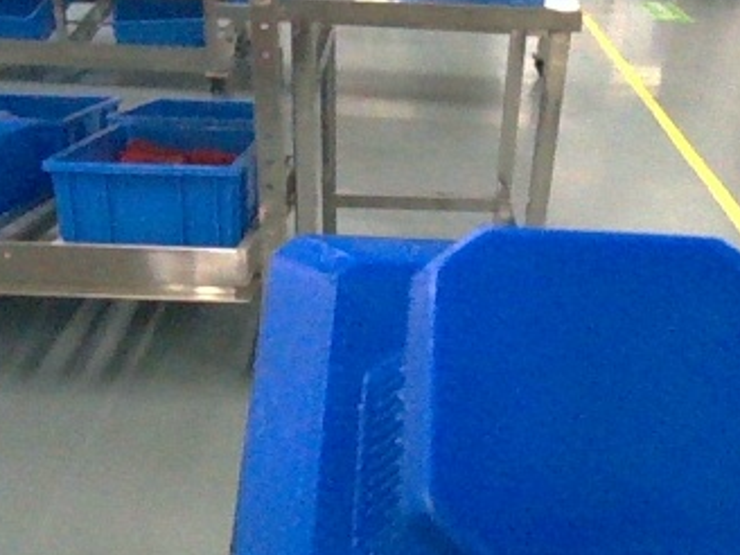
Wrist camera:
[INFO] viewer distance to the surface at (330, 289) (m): 0.071
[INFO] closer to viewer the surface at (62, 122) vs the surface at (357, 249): surface at (357, 249)
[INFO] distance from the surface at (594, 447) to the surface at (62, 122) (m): 2.266
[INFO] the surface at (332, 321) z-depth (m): 0.070
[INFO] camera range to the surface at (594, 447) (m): 0.059
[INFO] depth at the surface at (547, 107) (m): 1.783
